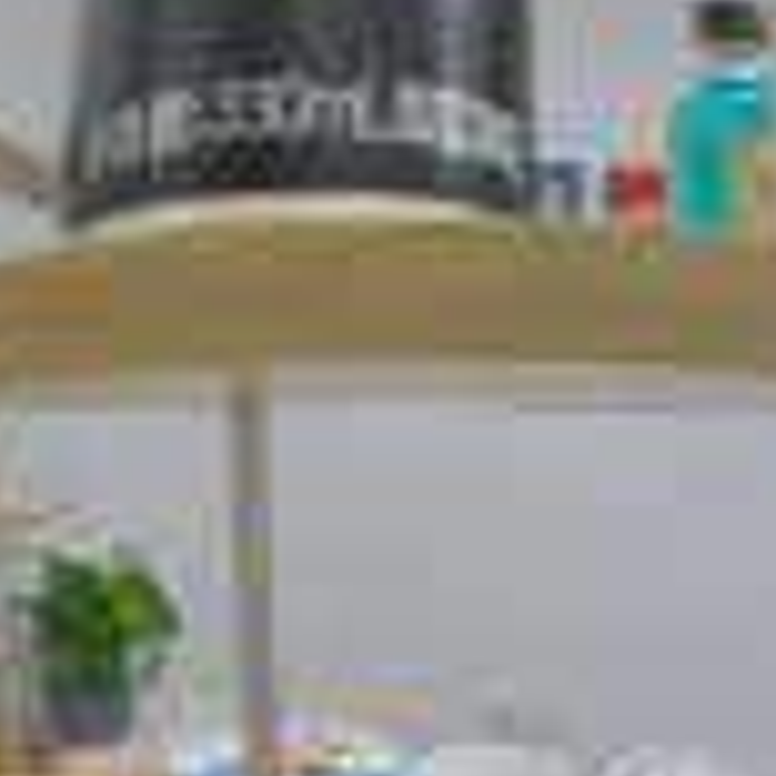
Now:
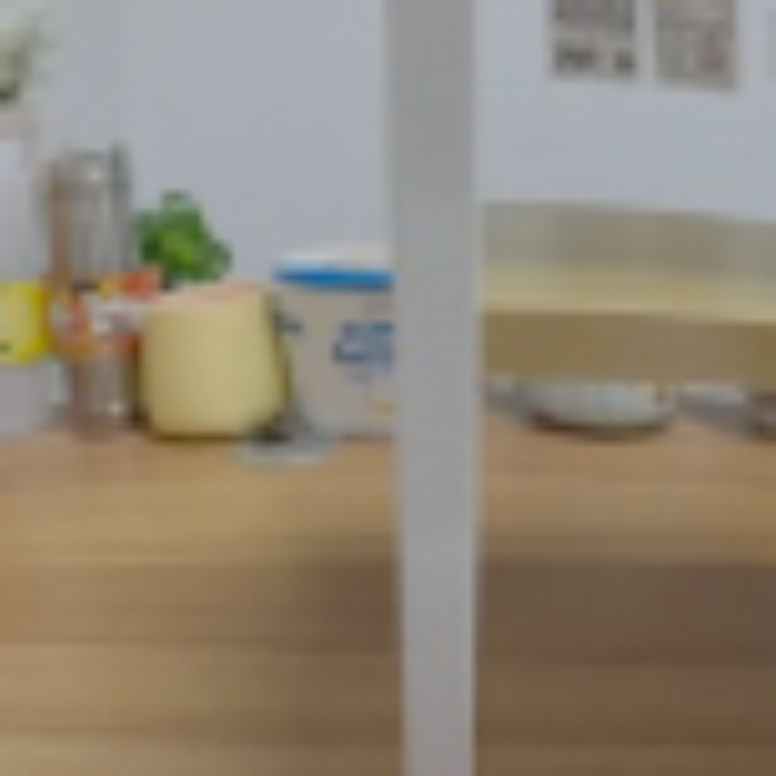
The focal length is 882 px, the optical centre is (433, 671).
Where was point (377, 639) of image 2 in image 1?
out of view
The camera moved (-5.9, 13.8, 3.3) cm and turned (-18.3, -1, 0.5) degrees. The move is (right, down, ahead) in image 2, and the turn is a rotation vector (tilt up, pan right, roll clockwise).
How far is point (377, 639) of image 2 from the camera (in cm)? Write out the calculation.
Match in image 1: out of view, so can't triangulate
Estimated depth ≈ 33.7 cm
